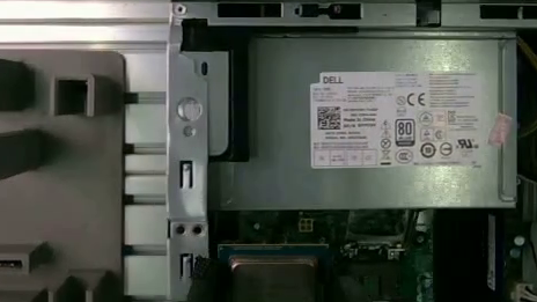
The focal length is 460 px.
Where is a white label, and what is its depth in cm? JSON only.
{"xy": [375, 119], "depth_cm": 20.3}
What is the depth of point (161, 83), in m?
0.358
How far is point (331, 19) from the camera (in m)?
0.193
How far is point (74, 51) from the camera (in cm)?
35.2
